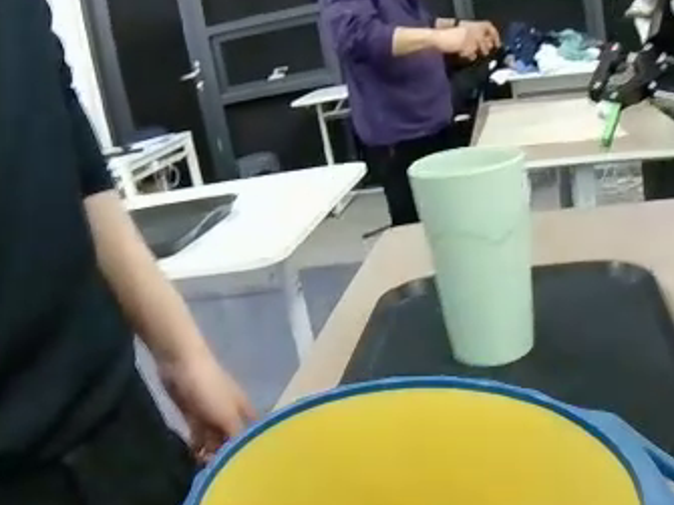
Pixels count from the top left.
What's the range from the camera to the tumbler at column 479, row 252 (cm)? 51.8 centimetres or so.
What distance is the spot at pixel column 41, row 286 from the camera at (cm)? Around 38.5 centimetres.
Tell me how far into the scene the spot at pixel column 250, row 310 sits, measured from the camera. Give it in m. That's 1.265 metres.
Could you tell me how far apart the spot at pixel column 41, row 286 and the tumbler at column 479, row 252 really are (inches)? Around 11.8 inches, point to point.
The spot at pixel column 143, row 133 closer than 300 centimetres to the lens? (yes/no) no
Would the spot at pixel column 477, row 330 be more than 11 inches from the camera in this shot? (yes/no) yes
